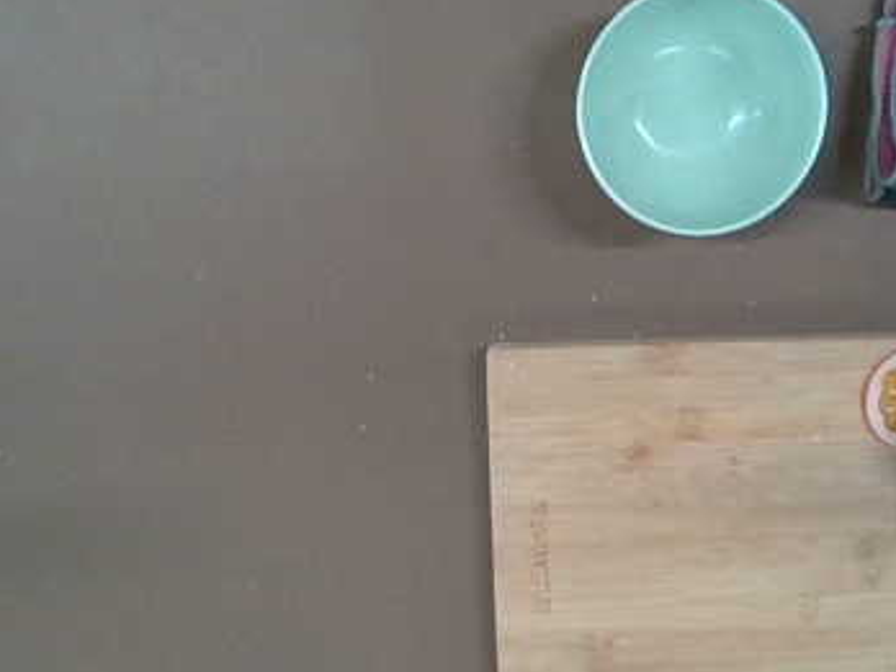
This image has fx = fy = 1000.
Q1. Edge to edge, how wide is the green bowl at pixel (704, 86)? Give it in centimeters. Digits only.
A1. 12.1

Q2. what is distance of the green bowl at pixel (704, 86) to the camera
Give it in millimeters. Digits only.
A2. 509

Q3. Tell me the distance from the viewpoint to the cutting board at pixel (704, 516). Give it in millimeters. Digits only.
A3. 559

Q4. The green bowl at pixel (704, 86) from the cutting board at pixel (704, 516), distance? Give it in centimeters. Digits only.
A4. 23.4

